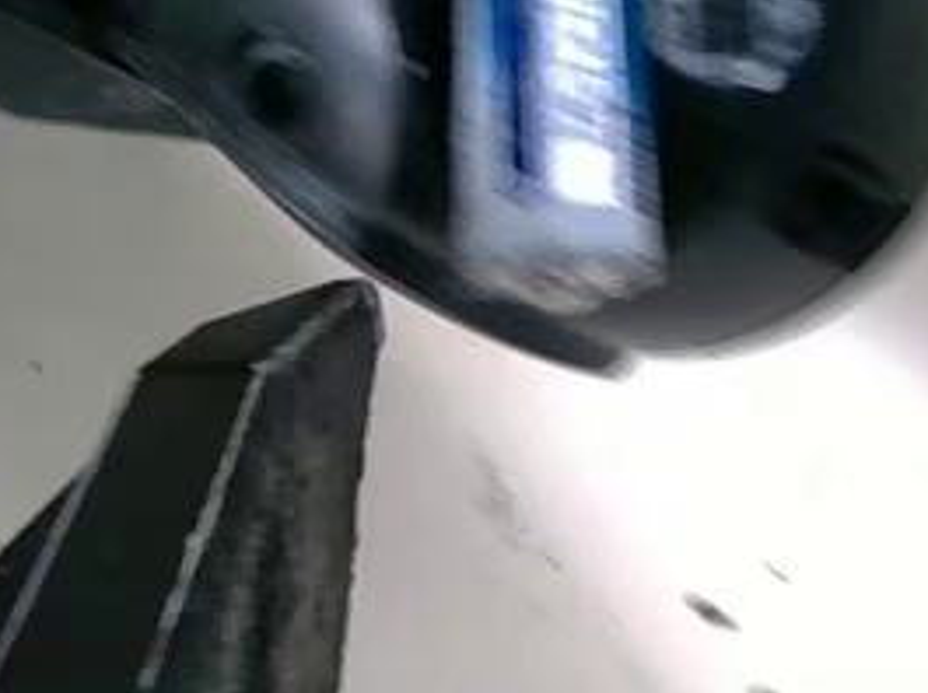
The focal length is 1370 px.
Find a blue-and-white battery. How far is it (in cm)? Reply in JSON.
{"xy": [555, 229], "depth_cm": 9.9}
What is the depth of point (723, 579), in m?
0.13
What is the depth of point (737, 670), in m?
0.13
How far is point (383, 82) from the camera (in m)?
0.10
